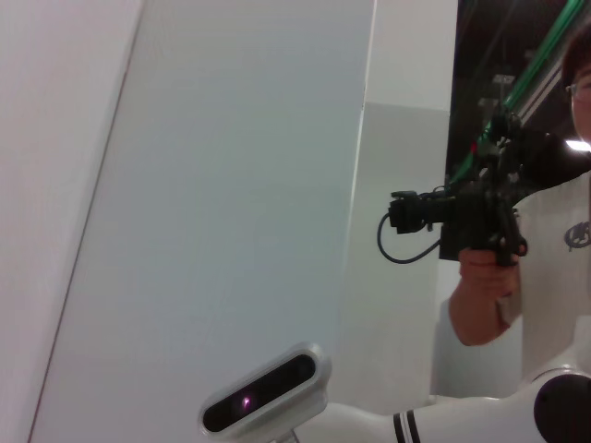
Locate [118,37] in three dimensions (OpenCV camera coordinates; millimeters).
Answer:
(-252, -278, 839)

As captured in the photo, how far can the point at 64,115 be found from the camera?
718 millimetres

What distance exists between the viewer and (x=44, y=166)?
2.274 feet

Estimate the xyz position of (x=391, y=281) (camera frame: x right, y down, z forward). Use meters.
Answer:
(0.348, 0.193, 1.928)

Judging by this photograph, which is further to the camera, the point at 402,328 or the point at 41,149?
the point at 402,328

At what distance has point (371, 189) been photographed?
6.519 ft

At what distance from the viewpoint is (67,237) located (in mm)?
781

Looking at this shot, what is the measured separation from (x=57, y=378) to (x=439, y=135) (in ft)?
5.202

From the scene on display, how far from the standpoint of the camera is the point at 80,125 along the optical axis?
0.763 metres

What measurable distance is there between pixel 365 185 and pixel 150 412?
4.505 ft

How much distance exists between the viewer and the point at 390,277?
193.1 cm

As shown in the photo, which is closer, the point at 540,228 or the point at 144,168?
the point at 144,168

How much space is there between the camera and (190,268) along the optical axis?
0.799 metres

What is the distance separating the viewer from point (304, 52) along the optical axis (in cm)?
86.5

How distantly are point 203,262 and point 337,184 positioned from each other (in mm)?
225

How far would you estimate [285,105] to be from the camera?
846mm

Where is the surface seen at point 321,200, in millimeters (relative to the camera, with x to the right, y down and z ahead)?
(47, -35, 816)

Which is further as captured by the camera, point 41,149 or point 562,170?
point 562,170

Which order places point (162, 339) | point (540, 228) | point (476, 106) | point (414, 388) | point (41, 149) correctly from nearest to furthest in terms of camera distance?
point (41, 149)
point (162, 339)
point (540, 228)
point (414, 388)
point (476, 106)

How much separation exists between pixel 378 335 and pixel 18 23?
1531 millimetres

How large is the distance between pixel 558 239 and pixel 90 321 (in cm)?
80.3

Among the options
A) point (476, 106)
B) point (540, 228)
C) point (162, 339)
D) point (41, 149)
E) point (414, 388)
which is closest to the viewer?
point (41, 149)

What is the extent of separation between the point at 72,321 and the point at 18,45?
0.376 meters
